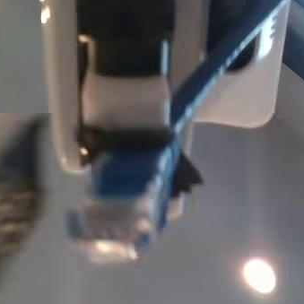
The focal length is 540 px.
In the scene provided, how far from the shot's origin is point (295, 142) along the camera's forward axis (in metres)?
1.912

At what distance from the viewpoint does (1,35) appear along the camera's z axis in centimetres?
194.2

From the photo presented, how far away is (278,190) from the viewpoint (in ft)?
6.494

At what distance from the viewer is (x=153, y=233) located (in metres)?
0.077

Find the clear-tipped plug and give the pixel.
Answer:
(120, 213)

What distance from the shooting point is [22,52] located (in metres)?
1.958

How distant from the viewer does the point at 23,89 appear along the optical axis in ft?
6.423

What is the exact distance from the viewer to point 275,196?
1.990 m

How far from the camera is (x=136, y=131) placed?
0.387 feet
